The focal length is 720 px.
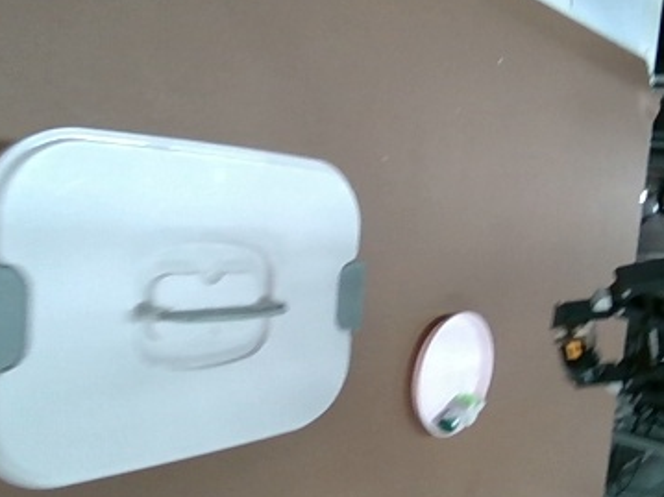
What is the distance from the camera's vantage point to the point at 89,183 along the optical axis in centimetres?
47.5

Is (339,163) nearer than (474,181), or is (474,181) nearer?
(339,163)

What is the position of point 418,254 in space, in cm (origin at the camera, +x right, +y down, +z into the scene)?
(11.9, 0.8, 97.0)

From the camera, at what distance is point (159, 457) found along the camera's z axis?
0.536 meters

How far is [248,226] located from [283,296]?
7.1 centimetres

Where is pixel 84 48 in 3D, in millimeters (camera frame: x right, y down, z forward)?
(-207, -167, 623)

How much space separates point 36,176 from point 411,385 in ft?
2.161

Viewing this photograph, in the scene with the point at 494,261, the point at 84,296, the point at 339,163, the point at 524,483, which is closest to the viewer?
the point at 84,296

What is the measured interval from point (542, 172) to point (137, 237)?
84.4 centimetres

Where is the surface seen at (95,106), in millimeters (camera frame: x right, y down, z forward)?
(-202, -121, 634)

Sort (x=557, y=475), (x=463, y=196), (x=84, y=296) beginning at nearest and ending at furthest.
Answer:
(x=84, y=296) < (x=463, y=196) < (x=557, y=475)

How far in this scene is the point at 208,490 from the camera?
76.3 centimetres

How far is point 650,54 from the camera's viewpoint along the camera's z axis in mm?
1438

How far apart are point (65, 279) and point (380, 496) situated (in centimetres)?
63.8

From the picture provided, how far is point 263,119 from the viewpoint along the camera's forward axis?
0.763 meters

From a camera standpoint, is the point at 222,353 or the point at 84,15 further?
the point at 84,15

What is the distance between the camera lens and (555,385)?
4.282 feet

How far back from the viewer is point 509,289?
3.759 ft

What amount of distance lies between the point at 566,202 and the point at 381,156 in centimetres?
50.3

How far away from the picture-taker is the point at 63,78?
61.3cm

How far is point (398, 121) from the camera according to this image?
913 millimetres

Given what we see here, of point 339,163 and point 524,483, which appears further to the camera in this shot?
point 524,483

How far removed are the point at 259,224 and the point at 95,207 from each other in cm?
13.8
